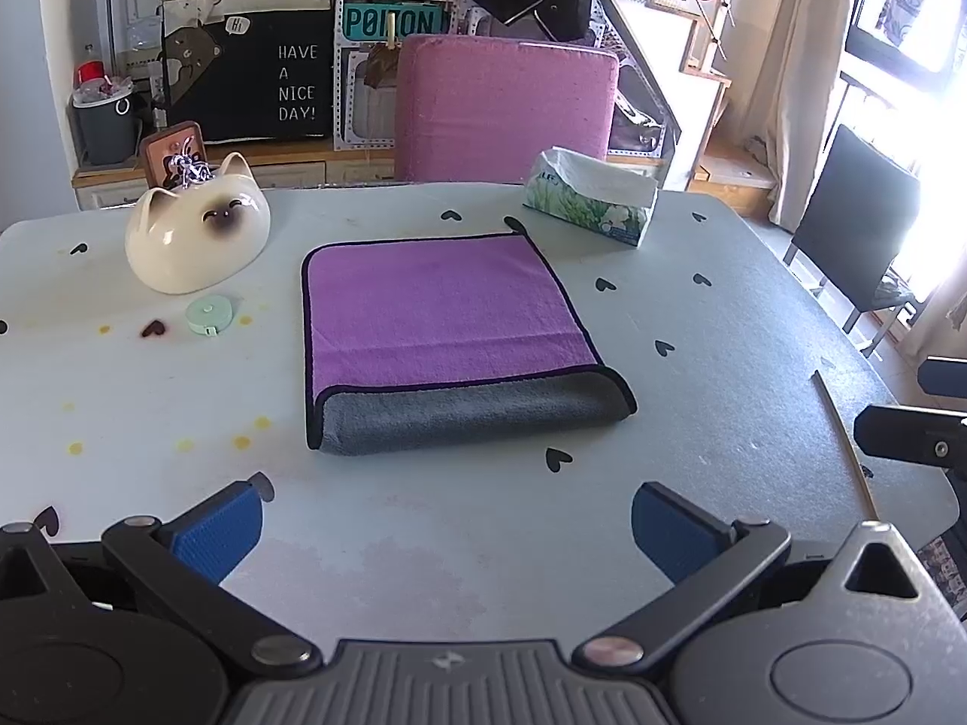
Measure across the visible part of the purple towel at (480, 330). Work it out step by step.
Physical span: about 29.3 cm
Edges: (306, 354), (577, 317)
Span in the image = sqrt((577 - 306)^2 + (354 - 317)^2) = 274 px
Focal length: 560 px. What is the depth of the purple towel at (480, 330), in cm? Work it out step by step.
Depth = focal length * physical span / span in the image = 560 * 29.3 / 274 = 59.9 cm
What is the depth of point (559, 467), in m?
0.470
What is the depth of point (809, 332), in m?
0.660
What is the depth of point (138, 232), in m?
0.525
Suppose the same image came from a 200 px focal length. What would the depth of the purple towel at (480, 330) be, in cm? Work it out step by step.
Depth = focal length * physical span / span in the image = 200 * 29.3 / 274 = 21.4 cm
